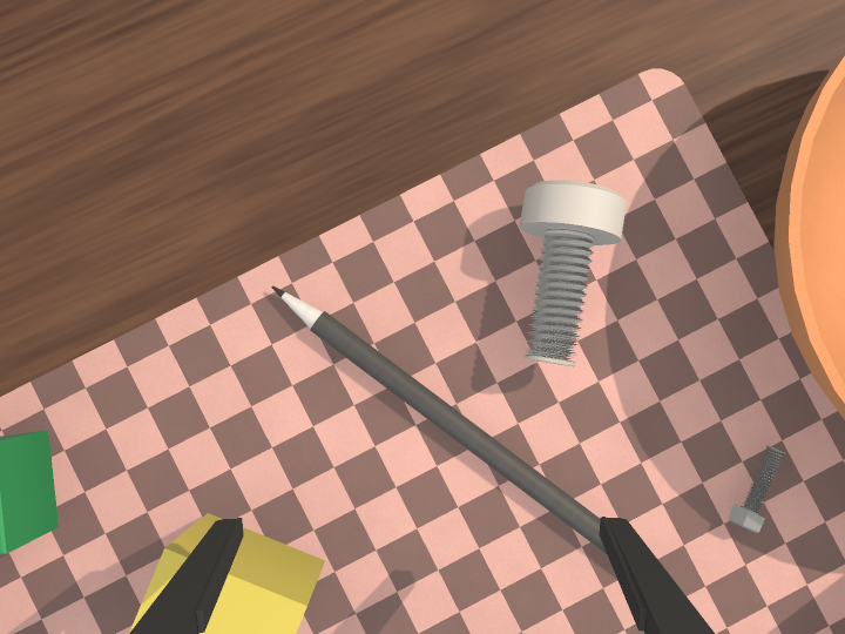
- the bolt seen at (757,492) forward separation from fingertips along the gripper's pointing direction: 48 millimetres
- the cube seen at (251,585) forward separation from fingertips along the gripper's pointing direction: 10 millimetres
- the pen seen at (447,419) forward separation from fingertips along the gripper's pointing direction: 54 millimetres
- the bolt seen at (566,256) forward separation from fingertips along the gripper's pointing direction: 57 millimetres
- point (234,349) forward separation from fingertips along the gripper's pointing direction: 67 millimetres
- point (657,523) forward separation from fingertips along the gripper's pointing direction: 51 millimetres
